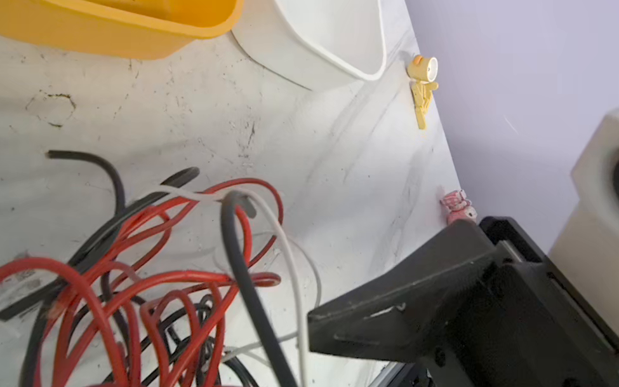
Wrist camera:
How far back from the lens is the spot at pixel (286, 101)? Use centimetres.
I'd say 39.5 cm.
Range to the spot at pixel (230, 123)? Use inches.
13.4 in.
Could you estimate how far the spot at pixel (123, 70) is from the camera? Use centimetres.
Estimated at 28.0 cm.
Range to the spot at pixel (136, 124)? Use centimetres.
28.0 cm.
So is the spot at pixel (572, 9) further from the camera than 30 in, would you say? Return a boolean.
false
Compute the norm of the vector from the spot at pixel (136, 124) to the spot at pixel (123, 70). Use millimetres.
roughly 34 mm
